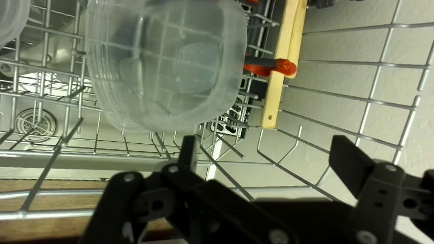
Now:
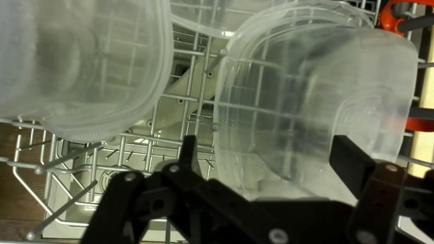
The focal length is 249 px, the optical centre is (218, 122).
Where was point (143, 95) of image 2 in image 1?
[10, 22]
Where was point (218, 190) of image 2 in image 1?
on the gripper
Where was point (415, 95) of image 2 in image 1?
[272, 51]
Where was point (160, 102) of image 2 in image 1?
[53, 38]
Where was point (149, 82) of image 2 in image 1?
[14, 12]
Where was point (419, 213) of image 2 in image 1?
on the gripper
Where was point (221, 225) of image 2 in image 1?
on the gripper
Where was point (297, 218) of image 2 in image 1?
on the gripper
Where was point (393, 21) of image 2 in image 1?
out of view
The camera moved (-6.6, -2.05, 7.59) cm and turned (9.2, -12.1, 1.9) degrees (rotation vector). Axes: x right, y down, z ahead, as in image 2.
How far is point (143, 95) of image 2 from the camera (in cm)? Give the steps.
Match in image 1: (10, 22)
Lens distortion: small
Without the rotation = (10, 22) rotated by (-9.2, 12.1, -1.9) degrees = (91, 81)
Shift in x = 91 − 143 = -52 px
Pixels from centre = 91 − 218 = -127 px
Depth = (focal length × move right − pixels from centre × move ahead) / shift = (249 × (-6.6) − (-127) × 7.59) / (-52) = (-1643.4 − (-963.93)) / (-52) = -679.47 / (-52) = 13.1 cm
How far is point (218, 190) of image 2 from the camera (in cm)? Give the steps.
Match in image 1: it moves with the camera, so can't triangulate
Depth by eye ≈ 9.3 cm
